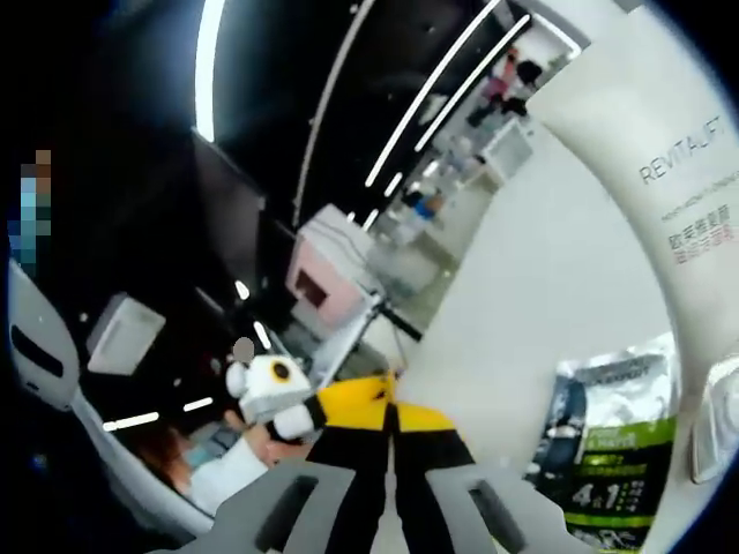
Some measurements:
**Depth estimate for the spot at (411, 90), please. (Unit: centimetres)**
Approx. 290.2 centimetres

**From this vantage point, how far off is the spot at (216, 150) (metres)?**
Approx. 0.370 metres

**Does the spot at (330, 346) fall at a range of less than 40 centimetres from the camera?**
Nope

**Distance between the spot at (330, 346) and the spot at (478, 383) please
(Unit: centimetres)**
Approx. 47.1 centimetres

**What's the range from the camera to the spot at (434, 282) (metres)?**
Approx. 3.512 metres

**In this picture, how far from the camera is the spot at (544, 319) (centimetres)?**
Approx. 24.4 centimetres

